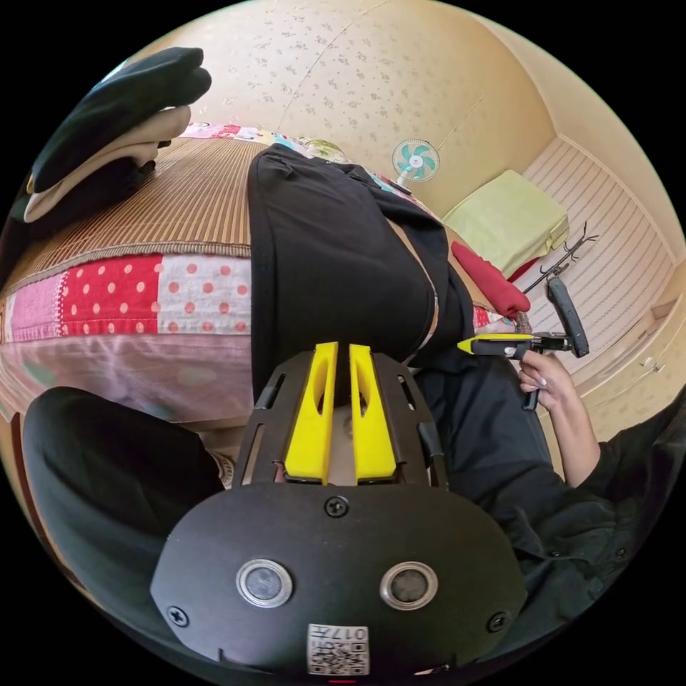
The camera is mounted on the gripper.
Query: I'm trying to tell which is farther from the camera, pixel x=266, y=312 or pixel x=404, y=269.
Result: Pixel x=404, y=269.
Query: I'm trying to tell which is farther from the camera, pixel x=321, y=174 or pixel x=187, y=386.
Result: Pixel x=321, y=174.
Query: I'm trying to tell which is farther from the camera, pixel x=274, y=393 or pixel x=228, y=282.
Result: Pixel x=228, y=282.
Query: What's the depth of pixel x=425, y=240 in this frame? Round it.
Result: 46 cm.
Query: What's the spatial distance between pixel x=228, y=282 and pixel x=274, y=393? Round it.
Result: 13 cm.
